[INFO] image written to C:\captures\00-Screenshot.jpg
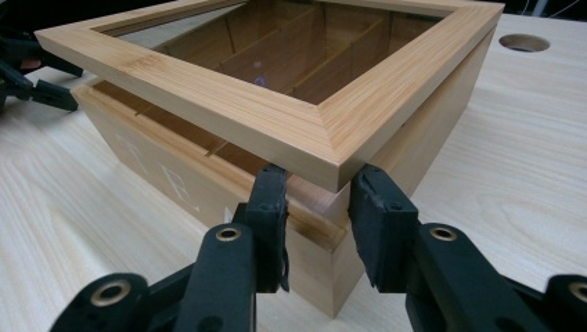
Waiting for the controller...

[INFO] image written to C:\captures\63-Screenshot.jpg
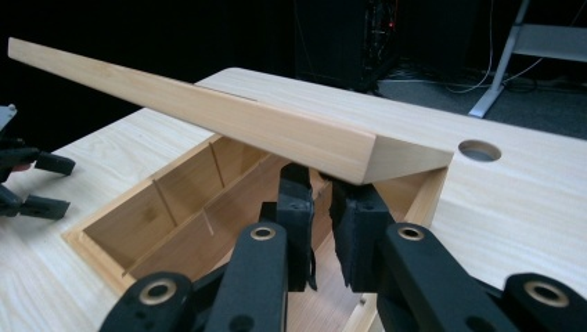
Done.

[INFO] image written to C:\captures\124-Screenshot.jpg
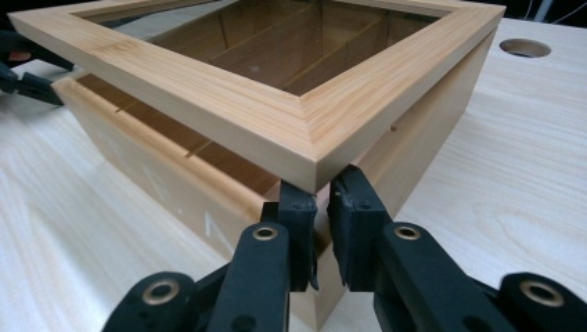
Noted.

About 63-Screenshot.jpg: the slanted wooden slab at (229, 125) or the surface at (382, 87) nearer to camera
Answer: slanted wooden slab at (229, 125)
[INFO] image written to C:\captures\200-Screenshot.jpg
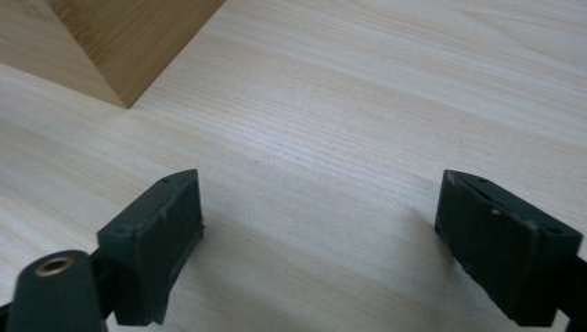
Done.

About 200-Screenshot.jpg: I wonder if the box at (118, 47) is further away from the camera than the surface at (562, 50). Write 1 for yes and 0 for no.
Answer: 0
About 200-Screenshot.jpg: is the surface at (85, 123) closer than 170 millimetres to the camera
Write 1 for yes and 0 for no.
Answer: 1
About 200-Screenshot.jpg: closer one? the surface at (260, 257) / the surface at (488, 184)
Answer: surface at (488, 184)
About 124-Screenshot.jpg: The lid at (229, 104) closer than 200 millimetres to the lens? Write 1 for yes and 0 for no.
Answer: 1
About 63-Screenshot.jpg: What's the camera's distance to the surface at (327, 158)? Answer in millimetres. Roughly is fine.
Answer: 76
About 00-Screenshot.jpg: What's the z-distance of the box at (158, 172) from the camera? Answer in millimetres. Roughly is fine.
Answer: 204
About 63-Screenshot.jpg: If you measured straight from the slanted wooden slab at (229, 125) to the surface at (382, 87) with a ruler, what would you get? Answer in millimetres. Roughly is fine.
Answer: 2100
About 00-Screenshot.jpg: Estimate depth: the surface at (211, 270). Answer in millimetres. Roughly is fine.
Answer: 58
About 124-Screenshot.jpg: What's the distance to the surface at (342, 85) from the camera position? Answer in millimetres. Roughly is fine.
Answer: 108
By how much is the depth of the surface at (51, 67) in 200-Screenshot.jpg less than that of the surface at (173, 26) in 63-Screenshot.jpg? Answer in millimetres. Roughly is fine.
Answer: 1185
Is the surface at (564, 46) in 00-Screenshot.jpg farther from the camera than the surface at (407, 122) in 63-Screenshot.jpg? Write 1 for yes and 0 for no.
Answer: 0
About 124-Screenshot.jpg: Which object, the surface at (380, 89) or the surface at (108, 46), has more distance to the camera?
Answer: surface at (108, 46)
